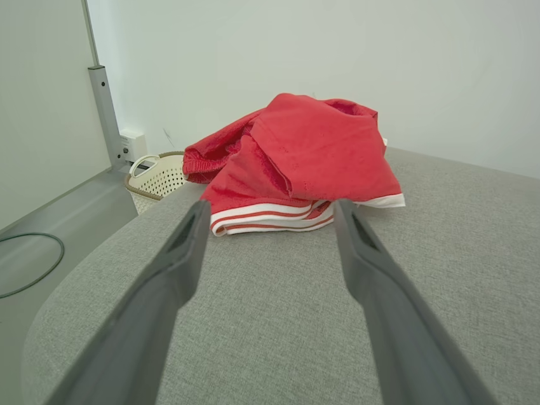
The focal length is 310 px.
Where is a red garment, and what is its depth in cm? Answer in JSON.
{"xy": [295, 158], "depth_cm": 25.5}
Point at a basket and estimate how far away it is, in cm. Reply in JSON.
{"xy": [162, 170], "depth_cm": 85.8}
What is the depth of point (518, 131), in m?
0.528
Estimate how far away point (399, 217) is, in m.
0.300
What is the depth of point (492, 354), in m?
0.188
